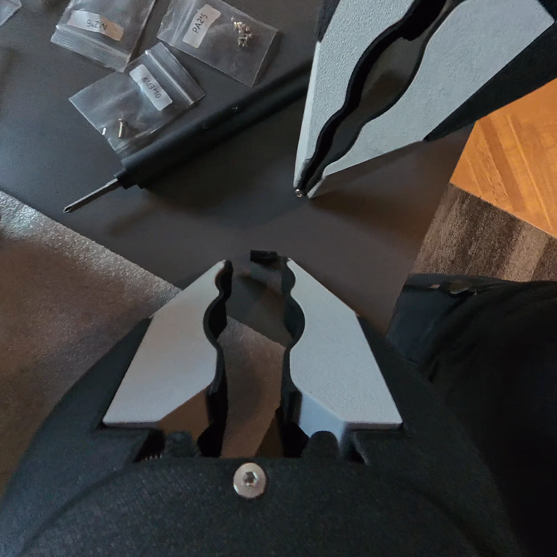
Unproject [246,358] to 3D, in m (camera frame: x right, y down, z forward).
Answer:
(-0.019, 0.045, 0.151)

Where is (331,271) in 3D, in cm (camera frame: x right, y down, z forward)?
(3.0, -0.4, 16.6)

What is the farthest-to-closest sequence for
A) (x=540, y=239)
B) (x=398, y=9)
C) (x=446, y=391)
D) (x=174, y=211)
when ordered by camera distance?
(x=540, y=239)
(x=446, y=391)
(x=174, y=211)
(x=398, y=9)

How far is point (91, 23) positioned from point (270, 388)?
232 mm

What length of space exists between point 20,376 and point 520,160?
6.405 feet

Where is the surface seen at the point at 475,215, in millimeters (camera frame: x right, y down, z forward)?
(896, -287, 1366)

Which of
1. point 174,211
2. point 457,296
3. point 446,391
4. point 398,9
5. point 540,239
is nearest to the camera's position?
point 398,9

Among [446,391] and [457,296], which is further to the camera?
[457,296]

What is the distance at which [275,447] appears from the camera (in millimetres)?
148

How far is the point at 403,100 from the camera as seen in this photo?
0.375 feet

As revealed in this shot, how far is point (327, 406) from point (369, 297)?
0.11 meters

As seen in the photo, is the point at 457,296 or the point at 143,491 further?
the point at 457,296

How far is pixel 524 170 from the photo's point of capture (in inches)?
57.39

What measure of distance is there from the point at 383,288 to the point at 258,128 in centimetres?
12.1

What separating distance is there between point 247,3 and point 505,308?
1.150ft

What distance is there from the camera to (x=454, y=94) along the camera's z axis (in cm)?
10.7

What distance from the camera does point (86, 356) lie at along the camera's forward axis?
0.14 metres

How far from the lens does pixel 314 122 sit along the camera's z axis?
0.13m

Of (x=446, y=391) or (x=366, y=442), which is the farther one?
(x=446, y=391)

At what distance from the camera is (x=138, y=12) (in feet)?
0.54

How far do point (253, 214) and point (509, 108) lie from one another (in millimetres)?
1909

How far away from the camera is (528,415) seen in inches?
8.24

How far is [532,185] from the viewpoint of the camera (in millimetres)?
1456
